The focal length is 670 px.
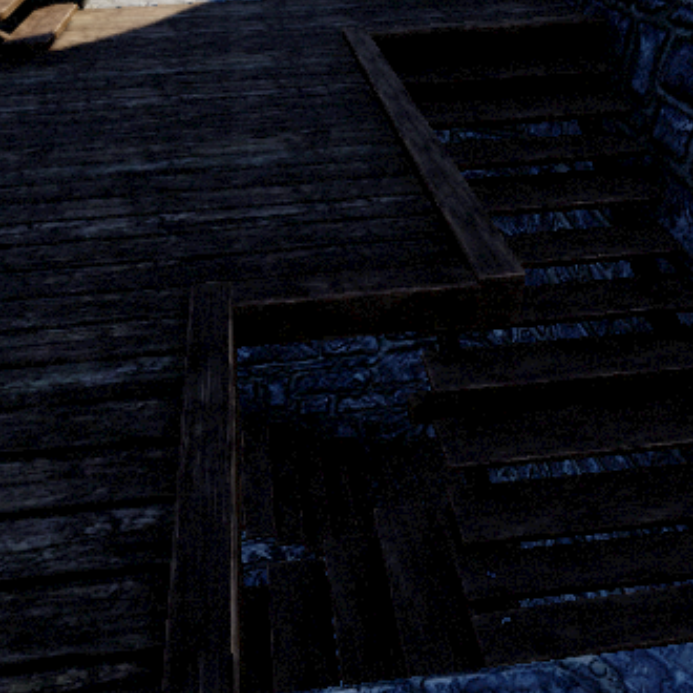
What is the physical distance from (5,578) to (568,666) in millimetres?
1270

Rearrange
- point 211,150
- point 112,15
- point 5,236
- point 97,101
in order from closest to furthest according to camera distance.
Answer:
point 5,236 < point 211,150 < point 97,101 < point 112,15

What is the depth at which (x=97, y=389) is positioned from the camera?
2096 mm

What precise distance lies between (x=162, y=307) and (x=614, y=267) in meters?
4.50

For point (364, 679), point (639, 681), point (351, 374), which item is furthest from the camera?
point (351, 374)

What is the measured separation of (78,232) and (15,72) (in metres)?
2.43

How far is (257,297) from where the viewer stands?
2388 mm

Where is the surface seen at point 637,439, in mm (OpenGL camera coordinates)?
(1627, -480, -4085)

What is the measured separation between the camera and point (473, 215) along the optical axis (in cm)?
276

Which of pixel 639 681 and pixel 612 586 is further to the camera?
pixel 612 586

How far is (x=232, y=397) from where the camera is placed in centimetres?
203

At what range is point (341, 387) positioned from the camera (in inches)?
376

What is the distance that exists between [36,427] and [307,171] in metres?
1.79

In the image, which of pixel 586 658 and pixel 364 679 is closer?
pixel 586 658

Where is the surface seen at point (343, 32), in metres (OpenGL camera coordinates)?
(-0.03, 2.42, -4.82)

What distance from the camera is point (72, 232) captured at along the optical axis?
2.77 metres

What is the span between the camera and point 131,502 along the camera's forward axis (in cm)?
182

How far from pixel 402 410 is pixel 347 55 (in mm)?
6260

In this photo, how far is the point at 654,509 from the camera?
3.98m

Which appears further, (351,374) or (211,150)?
(351,374)

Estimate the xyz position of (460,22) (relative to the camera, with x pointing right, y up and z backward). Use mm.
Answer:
(920, 2627, -5120)

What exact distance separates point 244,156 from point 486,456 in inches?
83.8

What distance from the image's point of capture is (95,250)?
2666mm
